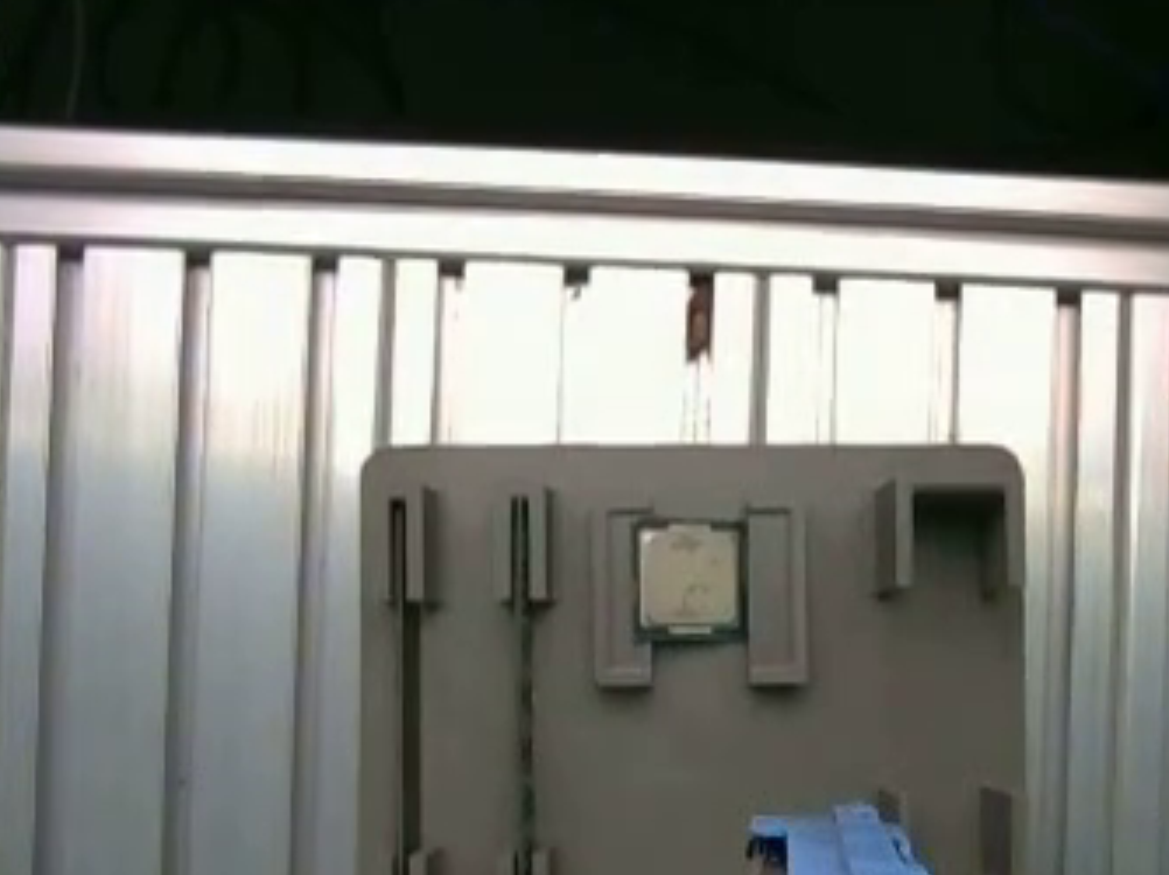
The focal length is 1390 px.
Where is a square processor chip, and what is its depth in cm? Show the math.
Position in the image: (687, 582)
Opposite edges: (689, 526), (689, 638)
Size in the image = 638 - 526 = 112 px
Actual size ~ 3.5 cm
Depth = focal length * actual size / size in the image = 1390 * 3.5 / 112 = 43.4 cm
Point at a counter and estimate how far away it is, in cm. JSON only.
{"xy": [64, 656], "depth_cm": 43.4}
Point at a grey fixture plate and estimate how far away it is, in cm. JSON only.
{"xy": [694, 838], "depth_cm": 43.5}
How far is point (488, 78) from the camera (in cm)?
130.1
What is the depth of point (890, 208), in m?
0.448
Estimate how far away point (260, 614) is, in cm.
43.8
